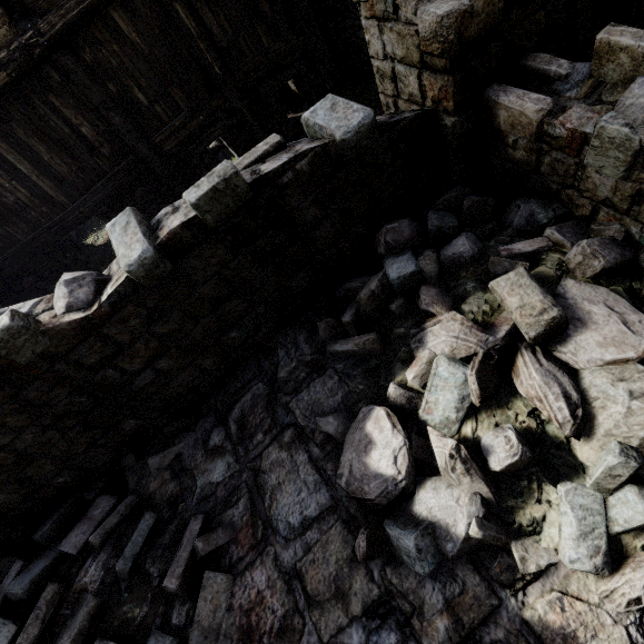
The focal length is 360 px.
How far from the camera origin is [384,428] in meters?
3.44

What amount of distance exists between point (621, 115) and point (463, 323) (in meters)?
2.07

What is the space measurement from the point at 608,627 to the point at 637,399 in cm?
167

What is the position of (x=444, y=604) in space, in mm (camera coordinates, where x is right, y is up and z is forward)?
(1030, -2380, 3089)

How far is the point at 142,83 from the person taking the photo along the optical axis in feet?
24.0

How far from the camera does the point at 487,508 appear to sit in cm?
309

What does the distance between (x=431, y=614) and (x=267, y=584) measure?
160 centimetres

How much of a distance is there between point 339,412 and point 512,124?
3.61m

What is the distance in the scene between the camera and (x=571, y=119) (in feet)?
10.6

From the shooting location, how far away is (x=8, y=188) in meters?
7.18

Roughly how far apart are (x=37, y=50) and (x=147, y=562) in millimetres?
8499

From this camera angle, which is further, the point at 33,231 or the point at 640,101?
the point at 33,231

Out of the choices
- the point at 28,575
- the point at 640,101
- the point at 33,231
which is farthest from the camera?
the point at 33,231

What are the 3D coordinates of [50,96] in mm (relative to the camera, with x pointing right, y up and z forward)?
(-5283, 4397, 6715)

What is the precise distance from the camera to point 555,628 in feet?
9.13

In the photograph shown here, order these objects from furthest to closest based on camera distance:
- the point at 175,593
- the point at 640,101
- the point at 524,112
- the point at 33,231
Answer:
the point at 33,231 > the point at 175,593 > the point at 524,112 > the point at 640,101

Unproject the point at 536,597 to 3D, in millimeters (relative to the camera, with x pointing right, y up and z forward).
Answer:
(1691, -2171, 2898)

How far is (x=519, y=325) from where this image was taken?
10.3ft

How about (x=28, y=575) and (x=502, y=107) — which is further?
(x=28, y=575)

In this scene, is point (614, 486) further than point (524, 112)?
No

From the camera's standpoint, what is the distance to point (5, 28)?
5.91 m

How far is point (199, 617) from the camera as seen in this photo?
3630mm

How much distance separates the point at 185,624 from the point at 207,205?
4.12m
